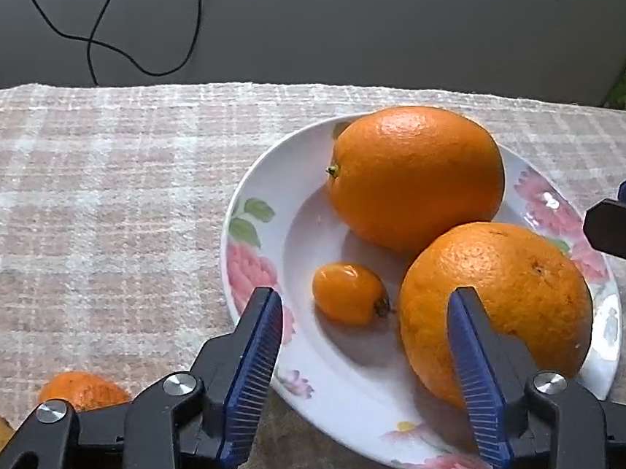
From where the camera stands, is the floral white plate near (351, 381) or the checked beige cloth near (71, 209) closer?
The floral white plate is in front.
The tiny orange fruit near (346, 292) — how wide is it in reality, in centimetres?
Around 2.8 centimeters, I'd say.
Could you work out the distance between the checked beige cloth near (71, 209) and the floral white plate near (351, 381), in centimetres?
Close to 15.2 centimeters.
